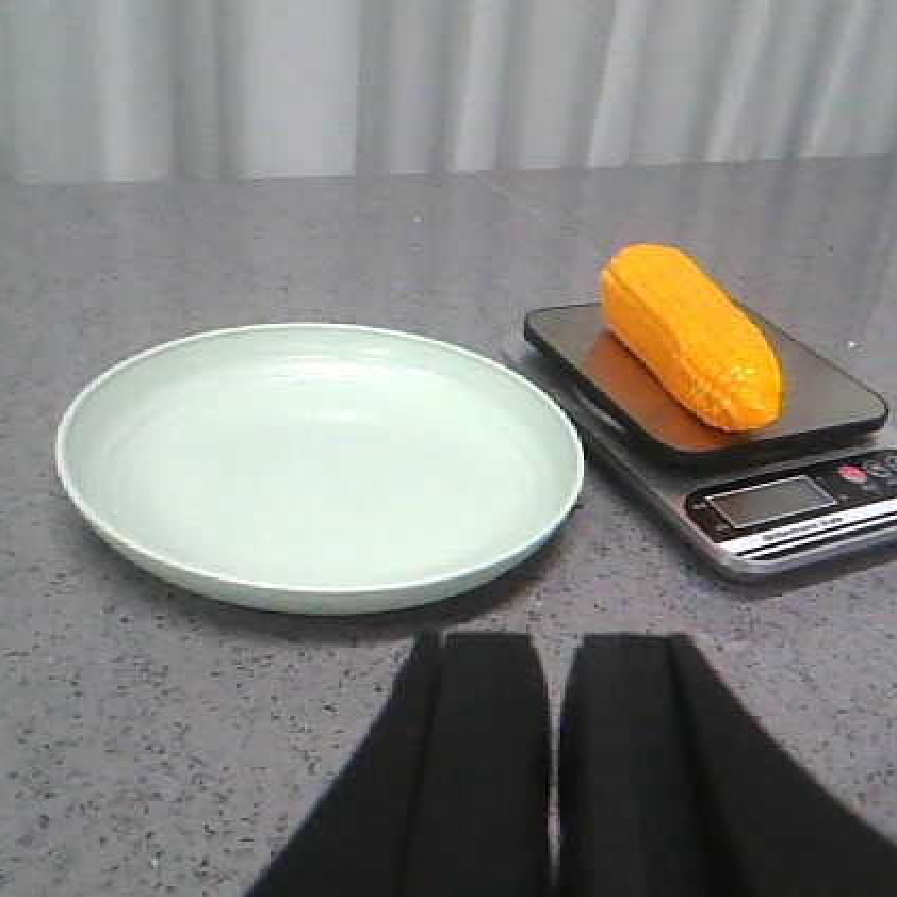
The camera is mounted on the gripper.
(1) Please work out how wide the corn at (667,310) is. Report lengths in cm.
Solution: Around 4.6 centimeters
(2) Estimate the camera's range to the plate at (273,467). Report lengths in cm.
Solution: Around 42.1 centimeters
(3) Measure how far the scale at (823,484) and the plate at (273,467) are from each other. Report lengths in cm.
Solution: Around 22.7 centimeters
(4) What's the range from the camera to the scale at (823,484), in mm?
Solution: Around 441 millimeters
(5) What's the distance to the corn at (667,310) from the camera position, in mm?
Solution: Around 457 millimeters
